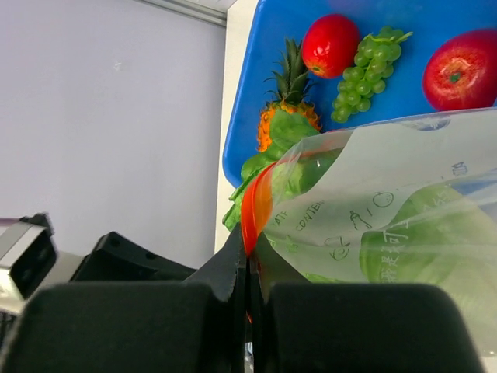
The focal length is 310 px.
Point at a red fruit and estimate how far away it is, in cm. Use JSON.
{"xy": [331, 39], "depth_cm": 40.1}
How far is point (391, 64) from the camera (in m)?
0.382
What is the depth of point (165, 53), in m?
0.824
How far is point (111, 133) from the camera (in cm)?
77.1
